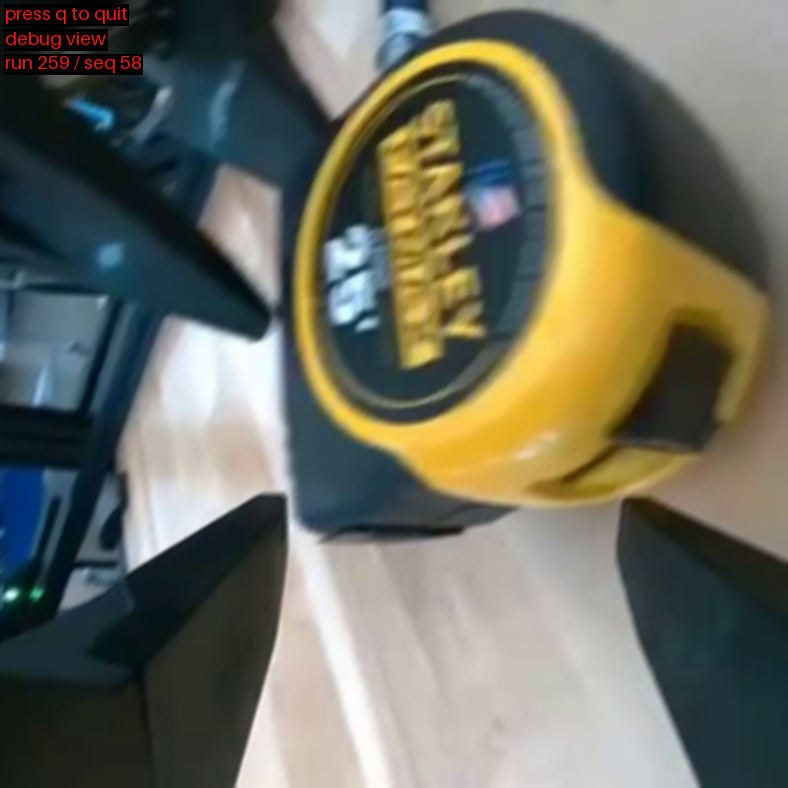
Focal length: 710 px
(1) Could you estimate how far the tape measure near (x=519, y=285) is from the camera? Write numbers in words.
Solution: Four inches
